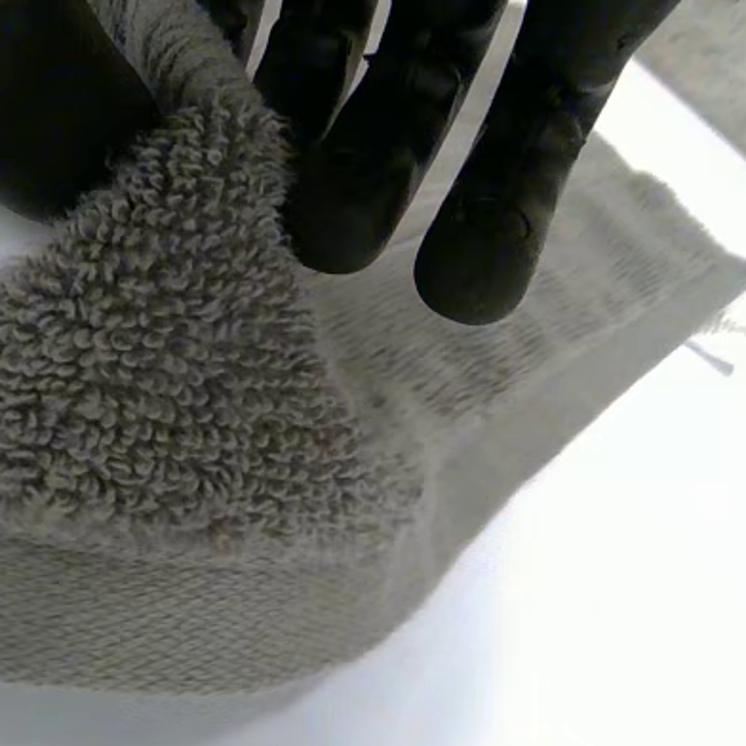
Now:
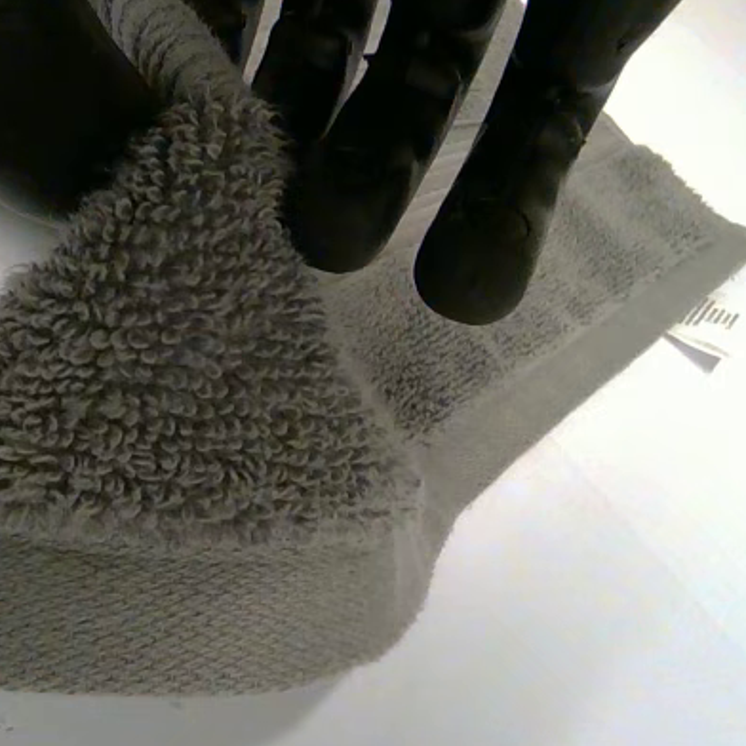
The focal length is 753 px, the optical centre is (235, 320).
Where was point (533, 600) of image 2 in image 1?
out of view
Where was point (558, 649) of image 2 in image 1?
out of view
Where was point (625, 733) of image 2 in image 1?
out of view
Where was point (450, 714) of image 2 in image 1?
out of view
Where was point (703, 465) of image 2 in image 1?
out of view
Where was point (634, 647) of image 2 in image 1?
out of view
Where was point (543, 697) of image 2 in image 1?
out of view
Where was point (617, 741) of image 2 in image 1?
out of view
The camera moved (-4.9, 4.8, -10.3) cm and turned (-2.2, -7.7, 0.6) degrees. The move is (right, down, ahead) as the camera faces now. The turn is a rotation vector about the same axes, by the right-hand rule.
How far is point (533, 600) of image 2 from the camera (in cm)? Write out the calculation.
Same point in image 1: out of view, so can't triangulate
Depth by eye ≈ 18.8 cm
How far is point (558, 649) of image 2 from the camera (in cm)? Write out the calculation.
Same point in image 1: out of view, so can't triangulate
Depth by eye ≈ 18.3 cm
